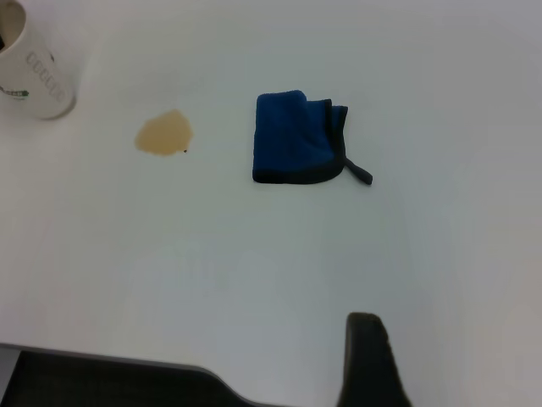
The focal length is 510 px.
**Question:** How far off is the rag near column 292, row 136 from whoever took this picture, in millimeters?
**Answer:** Close to 593 millimeters.

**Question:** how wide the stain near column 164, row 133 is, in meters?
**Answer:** Close to 0.067 meters.

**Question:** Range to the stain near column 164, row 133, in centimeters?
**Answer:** 61.5 centimeters from the camera.

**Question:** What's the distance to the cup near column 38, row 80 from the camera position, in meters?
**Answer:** About 0.575 meters from the camera.

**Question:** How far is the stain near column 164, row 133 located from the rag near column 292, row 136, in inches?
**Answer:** Straight line: 6.0 inches.

